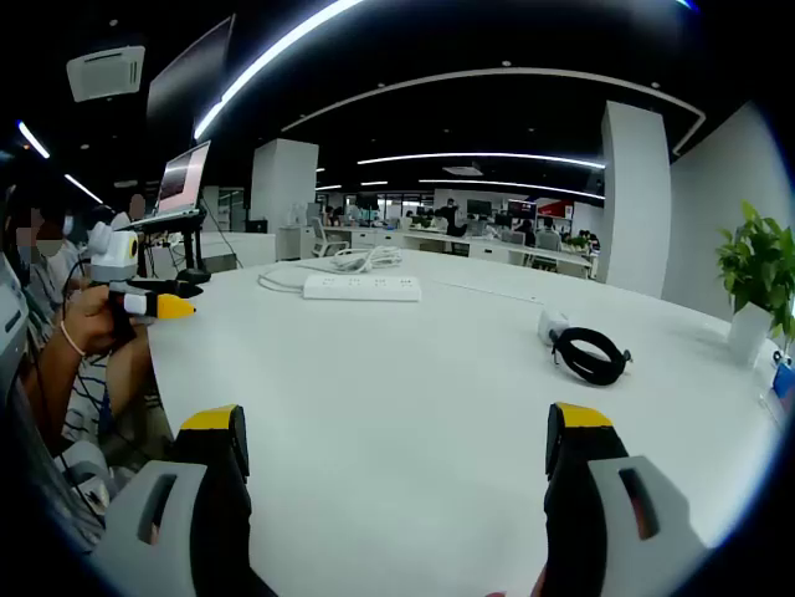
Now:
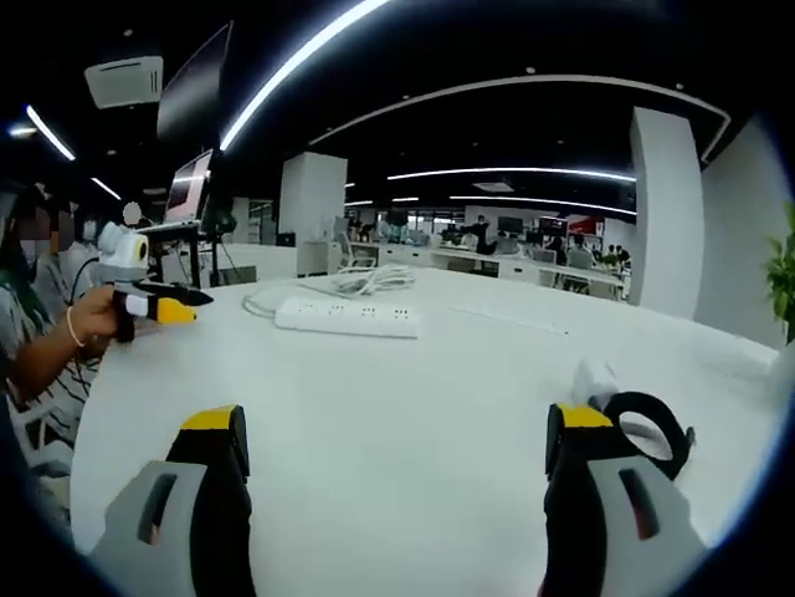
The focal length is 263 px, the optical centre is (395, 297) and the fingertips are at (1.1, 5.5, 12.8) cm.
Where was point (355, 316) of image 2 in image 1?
[370, 286]
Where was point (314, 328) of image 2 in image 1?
[339, 297]
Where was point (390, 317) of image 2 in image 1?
[398, 287]
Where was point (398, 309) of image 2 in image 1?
[402, 279]
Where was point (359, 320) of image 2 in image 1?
[373, 289]
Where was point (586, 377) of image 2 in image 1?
[546, 319]
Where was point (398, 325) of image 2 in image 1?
[405, 293]
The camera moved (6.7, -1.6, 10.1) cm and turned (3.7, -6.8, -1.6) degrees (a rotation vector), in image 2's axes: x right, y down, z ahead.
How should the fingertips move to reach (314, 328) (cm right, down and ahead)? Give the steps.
Match in image 1: (339, 297)
Lens distortion: small
Corrected for the turn = (339, 297) rotated by (-3.7, 6.8, 1.6) degrees = (371, 313)
Parallax in x = 371 - 314 = 57 px
Pixels from centre = 371 - 395 = -24 px
Depth = (focal length * move right - pixels from centre * move ahead) / parallax = (263 * 6.7 - (-24) * 10.1) / 57 = (1762.1 - (-242.4)) / 57 = 2004.5 / 57 = 35.2 cm
Right of the camera ≈ -11.2 cm
Down from the camera ≈ 4.4 cm
Offset = (right, down, depth) - fingertips = (-11.2, 4.4, 35.2) - (1.1, 5.5, 12.8) = (-12.3, -1.1, 22.4) cm
Between the fingers? no
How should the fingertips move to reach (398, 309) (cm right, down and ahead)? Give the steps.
Match in image 1: (402, 279)
Lens distortion: small
Corrected for the turn = (402, 279) rotated by (-3.7, 6.8, 1.6) degrees = (434, 297)
Parallax in x = 434 - 398 = 36 px
Pixels from centre = 434 - 395 = 39 px
Depth = (focal length * move right - pixels from centre * move ahead) / parallax = (263 * 6.7 - 39 * 10.1) / 36 = (1762.1 - 393.9) / 36 = 1368.2 / 36 = 38.0 cm
Right of the camera = (x - centre x) * depth / focal length = (398 - 395) * 38.0 / 263 = 0.4 cm
Down from the camera = (y - centre y) * depth / focal length = (309 - 297) * 38.0 / 263 = 1.7 cm
Offset = (right, down, depth) - fingertips = (0.4, 1.7, 38.0) - (1.1, 5.5, 12.8) = (-0.7, -3.8, 25.2) cm
Between the fingers? no
